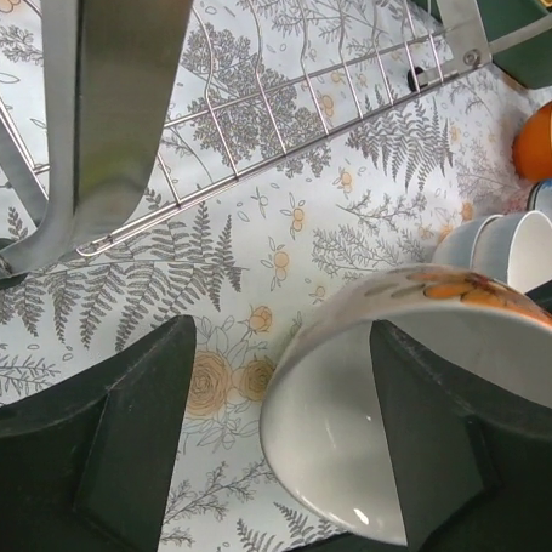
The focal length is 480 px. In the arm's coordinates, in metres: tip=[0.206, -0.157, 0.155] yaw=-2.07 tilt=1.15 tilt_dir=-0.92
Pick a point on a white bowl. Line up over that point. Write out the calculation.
White bowl: at (530, 267)
Where the gripper would land: (108, 327)
Gap right in the image ~ 0.342 m
Gap up in the image ~ 0.052 m
Image right, in the arm's axes = (cos(yaw), sin(yaw)) = (cos(-2.07), sin(-2.07)) = (-0.479, -0.878)
Image up, in the arm's axes = (-sin(yaw), cos(yaw)) = (0.878, -0.479)
Move = gap right * image right + gap up * image up = 0.342 * (-0.479, -0.878) + 0.052 * (0.878, -0.479) = (-0.118, -0.325) m
Target = tip + move = (0.206, -0.157) + (-0.118, -0.325) = (0.088, -0.482) m
Distance to move = sqrt((-0.118)**2 + (-0.325)**2) = 0.346 m
Lined up to begin with (within 0.02 m)? 0.346 >= 0.02, so no
